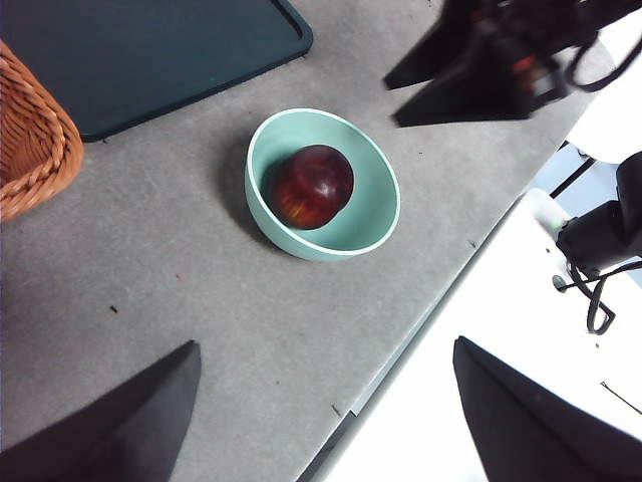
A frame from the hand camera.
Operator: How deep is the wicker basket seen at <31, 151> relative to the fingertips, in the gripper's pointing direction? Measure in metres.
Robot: 0.153 m
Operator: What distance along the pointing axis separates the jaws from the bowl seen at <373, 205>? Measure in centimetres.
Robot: 24.8 cm
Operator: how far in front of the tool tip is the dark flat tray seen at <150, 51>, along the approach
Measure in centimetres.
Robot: 29.2 cm
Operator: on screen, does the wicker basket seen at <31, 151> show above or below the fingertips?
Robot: above
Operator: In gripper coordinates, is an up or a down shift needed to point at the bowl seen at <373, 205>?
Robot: down
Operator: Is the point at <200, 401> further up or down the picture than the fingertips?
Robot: down
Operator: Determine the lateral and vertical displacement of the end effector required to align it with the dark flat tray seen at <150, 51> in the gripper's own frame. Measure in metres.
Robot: 0.143 m left, then 0.085 m up
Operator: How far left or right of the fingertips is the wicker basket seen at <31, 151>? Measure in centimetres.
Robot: 16.7 cm left
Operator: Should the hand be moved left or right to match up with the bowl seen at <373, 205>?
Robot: right
